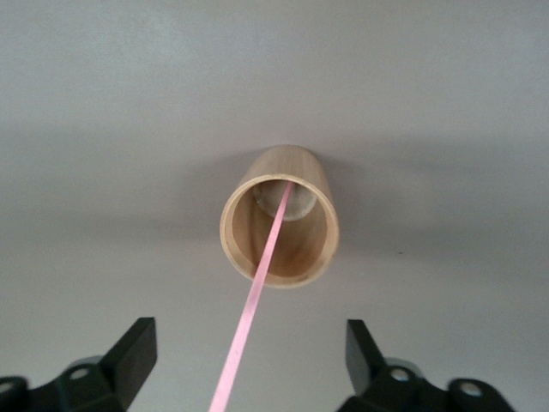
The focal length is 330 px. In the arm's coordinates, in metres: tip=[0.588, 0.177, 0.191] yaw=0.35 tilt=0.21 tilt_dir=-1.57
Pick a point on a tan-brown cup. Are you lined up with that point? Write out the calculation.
Tan-brown cup: pixel (260, 203)
Spot straight below the gripper: (267, 259)
Error right in the picture ≈ -0.017 m
Error up in the picture ≈ 0.007 m
Picture right, in the arm's axes = (cos(yaw), sin(yaw)) = (cos(0.35), sin(0.35)) = (0.939, 0.343)
Picture up, in the arm's axes = (-sin(yaw), cos(yaw)) = (-0.343, 0.939)
Move = error right × picture right + error up × picture up = -0.017 × (0.939, 0.343) + 0.007 × (-0.343, 0.939) = (-0.018, 0.001) m
Target = tip + move = (0.588, 0.177) + (-0.018, 0.001) = (0.570, 0.178) m
Length of the move = √((-0.018)² + 0.001²) = 0.018 m
Lined up (within 0.02 m)? 0.018 < 0.02, so yes
